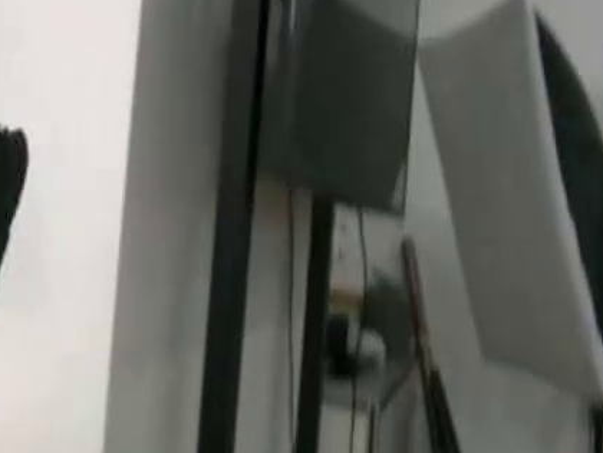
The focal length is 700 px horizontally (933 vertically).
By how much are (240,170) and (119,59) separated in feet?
0.606

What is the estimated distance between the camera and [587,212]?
1.646 m

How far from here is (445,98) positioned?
1.850m

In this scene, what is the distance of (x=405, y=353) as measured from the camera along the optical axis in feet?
8.810

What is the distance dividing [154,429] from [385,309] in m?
1.674

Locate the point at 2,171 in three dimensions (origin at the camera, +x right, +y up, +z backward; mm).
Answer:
(-50, 7, -114)

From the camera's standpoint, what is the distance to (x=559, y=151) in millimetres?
1577

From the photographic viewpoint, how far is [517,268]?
1.733 meters

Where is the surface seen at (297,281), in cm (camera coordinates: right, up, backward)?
(-1.0, -8.7, -154.5)

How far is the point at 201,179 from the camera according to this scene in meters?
1.035

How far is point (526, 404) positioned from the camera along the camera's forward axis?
2895 millimetres

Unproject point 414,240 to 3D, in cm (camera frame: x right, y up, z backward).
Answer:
(47.2, -4.1, -301.2)

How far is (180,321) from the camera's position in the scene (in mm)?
1019

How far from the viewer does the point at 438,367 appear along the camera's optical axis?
9.822 ft

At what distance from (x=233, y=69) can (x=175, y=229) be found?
0.677 ft
